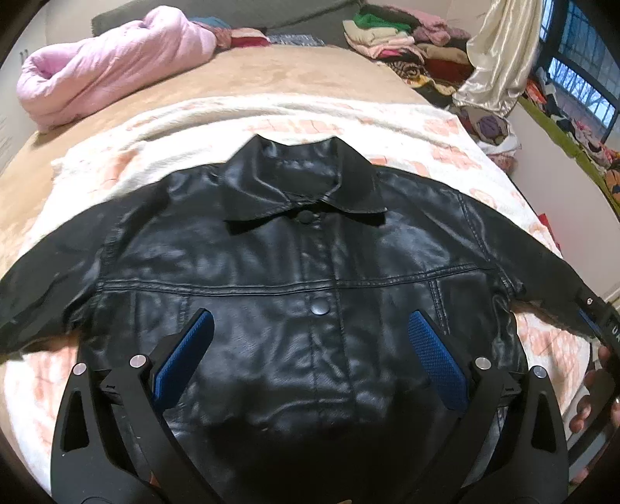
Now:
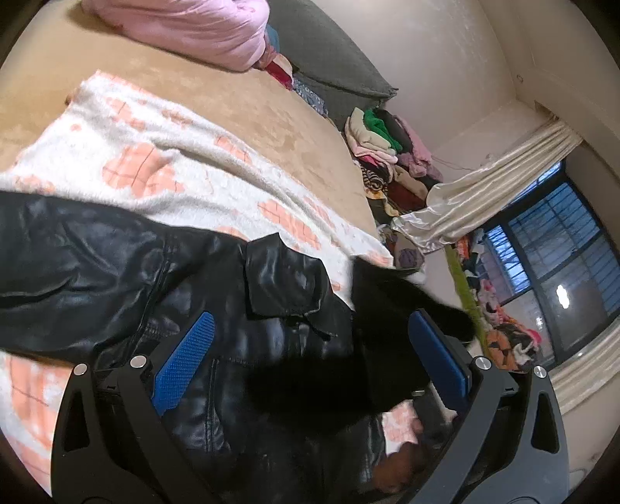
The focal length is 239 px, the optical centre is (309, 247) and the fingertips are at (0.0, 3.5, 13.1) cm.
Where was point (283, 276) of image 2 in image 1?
[276, 171]
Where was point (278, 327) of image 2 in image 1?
[281, 228]
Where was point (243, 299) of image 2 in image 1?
[222, 216]
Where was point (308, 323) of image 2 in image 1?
[335, 210]
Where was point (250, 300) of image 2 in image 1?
[232, 212]
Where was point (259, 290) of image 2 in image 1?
[241, 196]
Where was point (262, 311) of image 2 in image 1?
[250, 216]
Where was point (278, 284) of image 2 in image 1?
[269, 181]
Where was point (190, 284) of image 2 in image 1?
[153, 225]
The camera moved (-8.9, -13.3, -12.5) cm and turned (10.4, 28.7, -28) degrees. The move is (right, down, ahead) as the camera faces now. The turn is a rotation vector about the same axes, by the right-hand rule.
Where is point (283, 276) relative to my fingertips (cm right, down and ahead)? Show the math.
In image 1: (276, 171)
Lens distortion: small
With the camera's turn undone = (276, 171) rotated by (-10.4, -28.7, 28) degrees = (182, 168)
Disparity in y = 168 - 276 = -108 px
Pixels from centre = 168 - 247 = -79 px
Depth = (focal length * move down - pixels from centre * move ahead) / disparity = (239 * (-13.3) - (-79) * (-12.5)) / (-108) = (-3178.7 - 987.5) / (-108) = -4166.2 / (-108) = 38.6 cm
Right of the camera = (x - centre x) * depth / focal length = (283 - 309) * 38.6 / 239 = -4.2 cm
Down from the camera = (y - centre y) * depth / focal length = (276 - 247) * 38.6 / 239 = 4.7 cm
Offset = (right, down, depth) - fingertips = (-4.2, 4.7, 38.6) - (0.0, 3.5, 13.1) = (-4.2, 1.2, 25.5) cm
Is that point where the fingertips would close? no
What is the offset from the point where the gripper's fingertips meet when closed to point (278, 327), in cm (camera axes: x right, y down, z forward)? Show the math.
In image 1: (281, 228)
Lens distortion: small
With the camera's turn undone = (281, 228) rotated by (-10.4, -28.7, 28) degrees = (150, 225)
Disparity in x = 150 - 278 = -128 px
Pixels from centre = 150 - 309 = -159 px
Depth = (focal length * move right - pixels from centre * move ahead) / disparity = (239 * (-8.9) - (-159) * (-12.5)) / (-128) = (-2127.1 - 1987.5) / (-128) = -4114.6 / (-128) = 32.1 cm
Right of the camera ~ -4.5 cm
Down from the camera ~ 11.3 cm
Offset = (right, down, depth) - fingertips = (-4.5, 11.3, 32.1) - (0.0, 3.5, 13.1) = (-4.5, 7.8, 19.0) cm
Is that point where the fingertips would close? no
